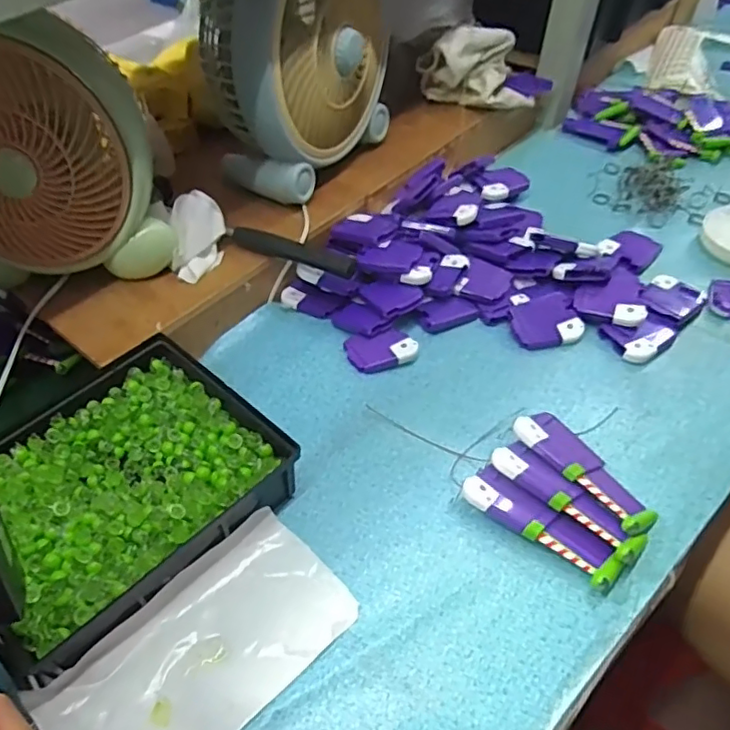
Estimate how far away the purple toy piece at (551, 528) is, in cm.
43.9
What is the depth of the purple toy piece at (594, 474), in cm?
46.1
